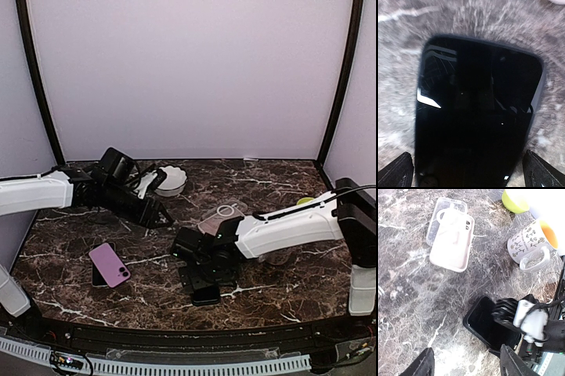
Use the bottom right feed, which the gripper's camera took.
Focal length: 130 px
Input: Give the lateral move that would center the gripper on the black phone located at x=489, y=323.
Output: 45 mm to the right
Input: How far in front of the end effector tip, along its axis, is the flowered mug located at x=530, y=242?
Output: 225 mm
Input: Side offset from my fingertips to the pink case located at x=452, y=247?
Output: 28 mm to the left
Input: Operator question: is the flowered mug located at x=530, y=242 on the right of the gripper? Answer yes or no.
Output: yes
